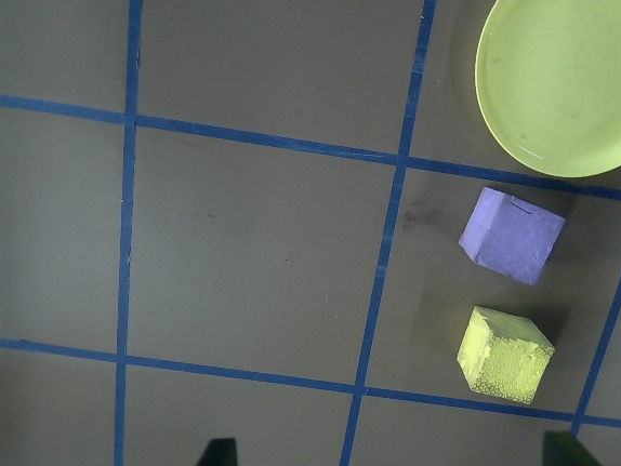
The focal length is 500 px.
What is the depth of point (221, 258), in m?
0.483
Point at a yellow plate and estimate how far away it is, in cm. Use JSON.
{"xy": [582, 80], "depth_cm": 43.7}
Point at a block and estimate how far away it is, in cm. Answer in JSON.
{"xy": [503, 357], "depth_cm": 44.5}
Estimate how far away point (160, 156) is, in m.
0.454
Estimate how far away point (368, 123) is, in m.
0.448
